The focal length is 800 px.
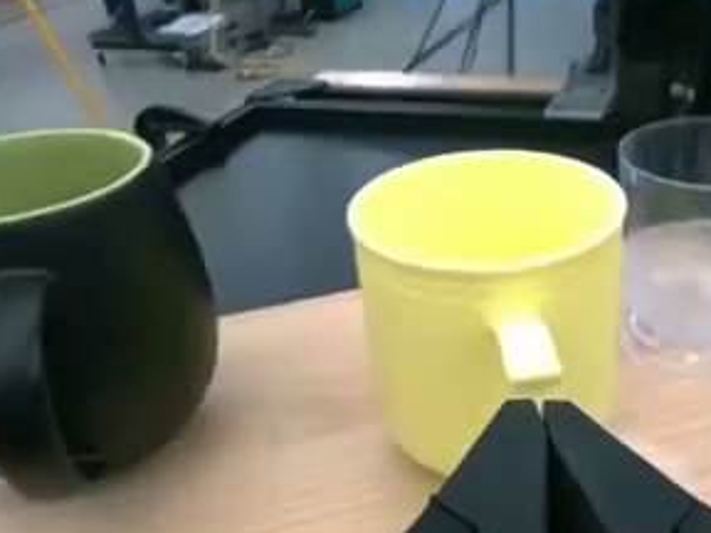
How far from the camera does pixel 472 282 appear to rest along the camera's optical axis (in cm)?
22.0

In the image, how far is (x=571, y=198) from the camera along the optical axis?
268mm

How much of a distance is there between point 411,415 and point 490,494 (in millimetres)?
186

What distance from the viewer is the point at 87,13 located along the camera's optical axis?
525.7 cm

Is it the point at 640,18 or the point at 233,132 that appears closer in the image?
the point at 640,18

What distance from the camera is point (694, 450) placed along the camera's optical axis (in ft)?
0.877

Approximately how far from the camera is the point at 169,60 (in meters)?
4.447

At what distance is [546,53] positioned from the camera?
3182mm

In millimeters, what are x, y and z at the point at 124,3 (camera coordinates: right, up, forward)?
(-1219, 1413, 4589)

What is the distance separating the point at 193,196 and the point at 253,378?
1.103 feet

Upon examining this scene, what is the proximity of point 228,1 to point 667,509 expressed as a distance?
503.0 centimetres

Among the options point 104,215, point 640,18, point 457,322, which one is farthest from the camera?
point 640,18

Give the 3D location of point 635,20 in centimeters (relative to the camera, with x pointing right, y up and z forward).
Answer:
(22.2, 19.4, 61.5)

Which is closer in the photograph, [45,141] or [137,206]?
[137,206]

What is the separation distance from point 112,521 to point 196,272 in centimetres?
9.0

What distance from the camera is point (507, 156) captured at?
0.931ft

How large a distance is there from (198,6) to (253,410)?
15.524 ft

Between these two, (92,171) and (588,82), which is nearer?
(92,171)

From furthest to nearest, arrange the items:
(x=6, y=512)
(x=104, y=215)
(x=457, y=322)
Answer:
(x=6, y=512), (x=104, y=215), (x=457, y=322)

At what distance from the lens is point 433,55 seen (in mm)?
3820

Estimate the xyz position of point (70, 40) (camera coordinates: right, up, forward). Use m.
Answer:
(-1.611, 1.293, 4.927)

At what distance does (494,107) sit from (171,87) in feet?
11.413

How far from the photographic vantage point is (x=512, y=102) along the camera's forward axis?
2.455 ft
